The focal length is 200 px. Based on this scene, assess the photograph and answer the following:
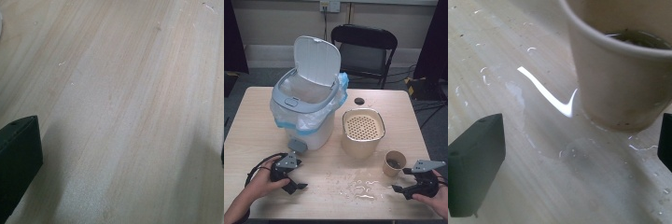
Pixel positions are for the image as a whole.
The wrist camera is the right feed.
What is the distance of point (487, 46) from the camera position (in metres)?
0.179

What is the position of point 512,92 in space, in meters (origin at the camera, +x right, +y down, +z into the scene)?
(-0.035, -0.014, 0.153)

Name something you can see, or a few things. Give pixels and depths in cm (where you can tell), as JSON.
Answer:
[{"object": "water", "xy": [552, 98]}, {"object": "paper cup", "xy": [640, 70], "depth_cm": 6.5}, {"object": "little dark liquid", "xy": [640, 38], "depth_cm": 12.3}]

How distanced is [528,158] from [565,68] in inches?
2.90

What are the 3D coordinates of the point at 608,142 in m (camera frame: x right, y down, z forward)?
(0.031, 0.019, 0.127)

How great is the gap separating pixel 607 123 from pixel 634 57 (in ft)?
0.229

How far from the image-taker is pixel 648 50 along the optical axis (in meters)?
0.056

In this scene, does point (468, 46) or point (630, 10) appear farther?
point (468, 46)

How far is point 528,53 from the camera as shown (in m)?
0.170

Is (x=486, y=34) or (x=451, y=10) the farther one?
(x=451, y=10)

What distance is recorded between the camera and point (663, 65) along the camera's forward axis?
0.198ft

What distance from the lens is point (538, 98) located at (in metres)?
0.148

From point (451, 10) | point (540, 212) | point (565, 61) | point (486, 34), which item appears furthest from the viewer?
point (451, 10)

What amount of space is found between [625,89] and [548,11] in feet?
0.488

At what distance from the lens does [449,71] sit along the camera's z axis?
17.0cm

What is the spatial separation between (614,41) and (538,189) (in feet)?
0.305

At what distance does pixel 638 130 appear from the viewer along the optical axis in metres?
0.128

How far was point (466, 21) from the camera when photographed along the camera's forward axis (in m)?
0.198
